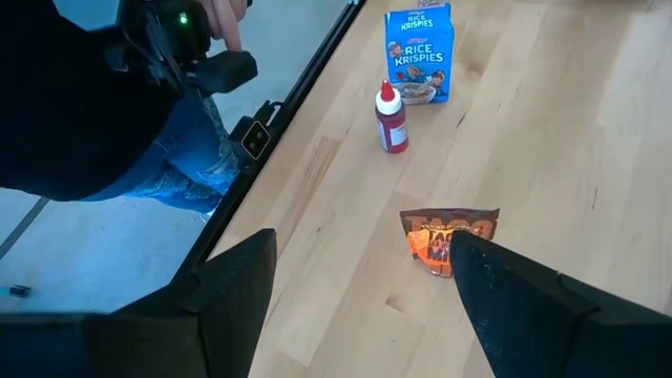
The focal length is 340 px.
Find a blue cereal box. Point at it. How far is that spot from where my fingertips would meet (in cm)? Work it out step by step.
Where the fingertips would meet: at (367, 244), depth ≈ 10.9 cm
Blue cereal box: at (418, 27), depth ≈ 36.8 cm
Forward = object depth - fingertip depth = 36.8 - 10.9 = 25.9 cm
Right of the fingertips ≈ 8.1 cm
Down from the fingertips ≈ -19.1 cm
Distance = √(forward² + right² + down²) = √(25.9² + 8.1² + (-19.1)²) = 33.2 cm
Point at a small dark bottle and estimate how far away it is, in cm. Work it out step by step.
Position in the image: (391, 109)
Opposite edges: (377, 117), (405, 115)
Size in pixels = √((405 - 377)² + (117 - 115)²) = 28 px
Actual size ≈ 3.3 cm
Depth = focal length × actual size / size in pixels = 340 × 3.3 / 28 = 40.1 cm
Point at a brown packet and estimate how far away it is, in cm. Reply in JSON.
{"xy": [431, 225], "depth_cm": 30.0}
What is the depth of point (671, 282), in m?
0.32
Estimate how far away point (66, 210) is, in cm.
172.6
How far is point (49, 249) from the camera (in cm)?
163.9
